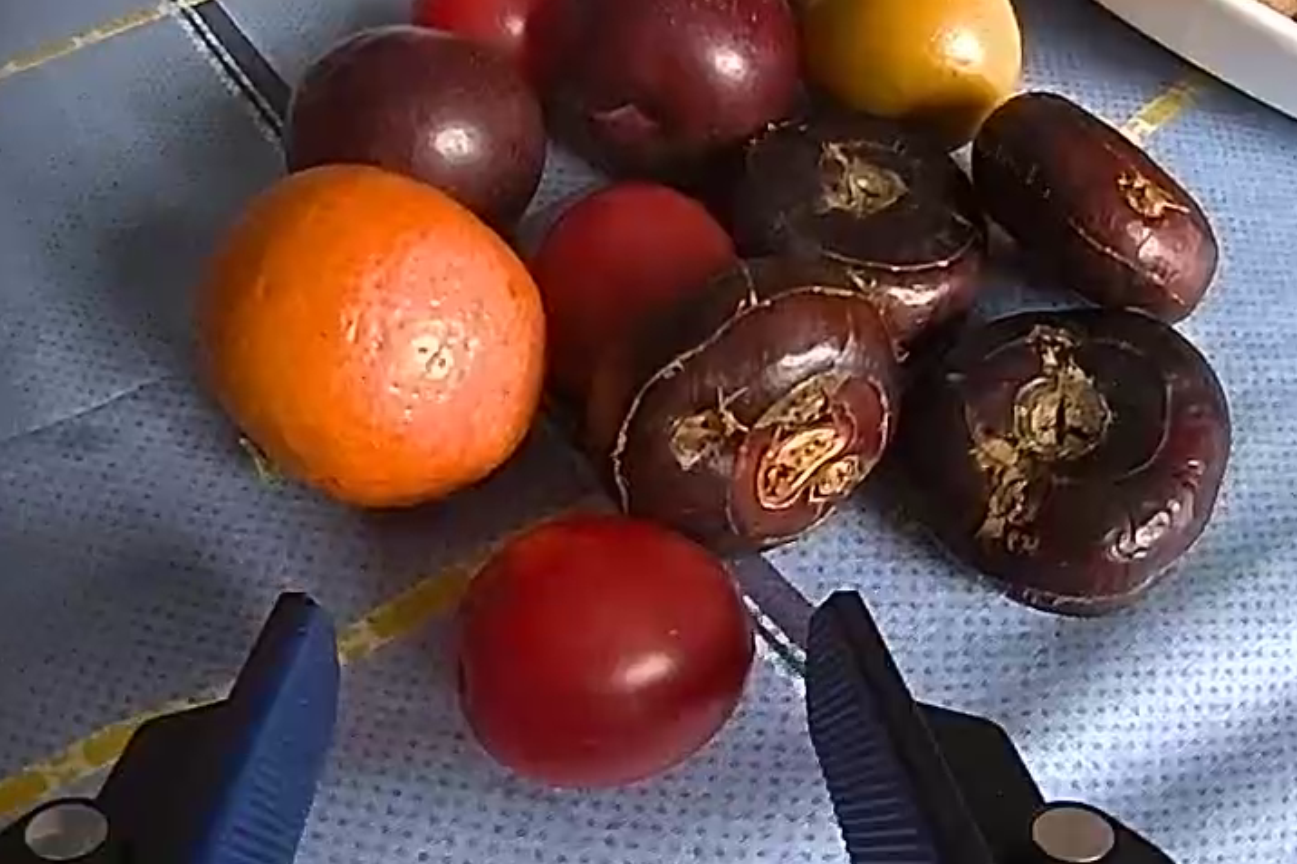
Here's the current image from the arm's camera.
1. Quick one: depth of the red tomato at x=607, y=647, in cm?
11.0 centimetres
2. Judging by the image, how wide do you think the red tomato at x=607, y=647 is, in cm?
3.2 centimetres
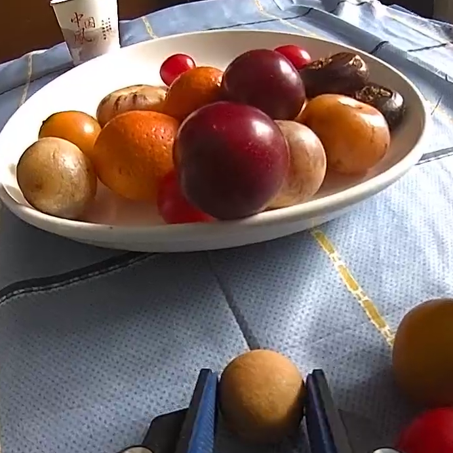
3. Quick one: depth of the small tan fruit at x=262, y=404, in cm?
10.9 centimetres
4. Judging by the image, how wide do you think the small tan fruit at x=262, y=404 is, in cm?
2.4 centimetres
